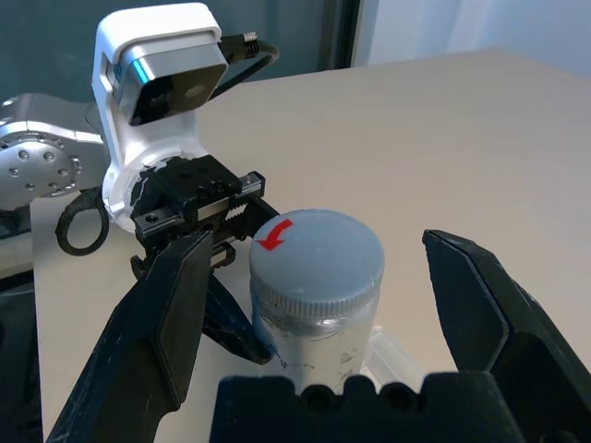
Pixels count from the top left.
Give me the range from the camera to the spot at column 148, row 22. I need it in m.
0.148 m
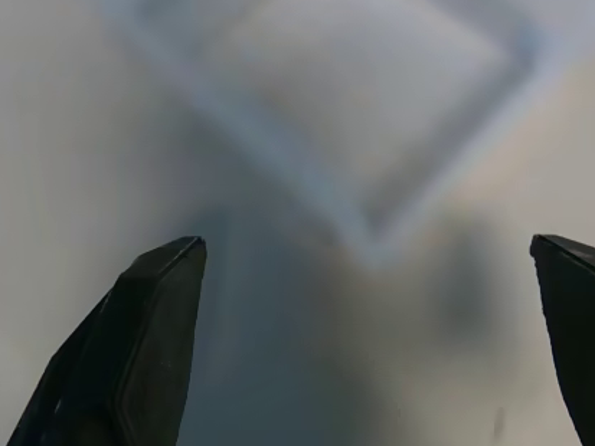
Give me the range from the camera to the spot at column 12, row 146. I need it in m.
0.196 m
